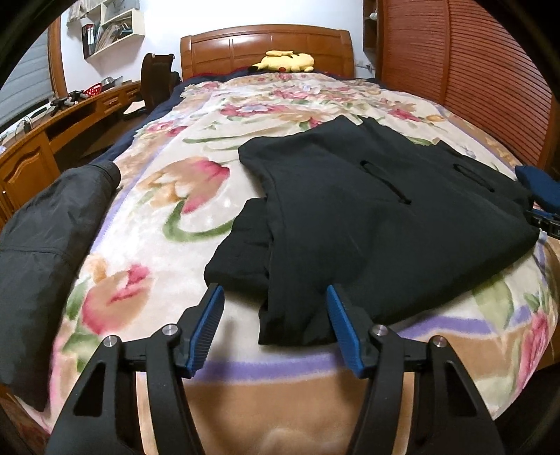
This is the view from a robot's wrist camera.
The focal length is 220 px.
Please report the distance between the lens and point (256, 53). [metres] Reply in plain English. About 1.288m.
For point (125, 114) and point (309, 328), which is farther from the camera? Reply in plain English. point (125, 114)
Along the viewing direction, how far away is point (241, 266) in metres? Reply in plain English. It's 0.140m away.
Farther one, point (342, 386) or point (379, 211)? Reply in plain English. Looks like point (379, 211).
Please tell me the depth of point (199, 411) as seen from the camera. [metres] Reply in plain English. The camera is 0.083m from point (199, 411).
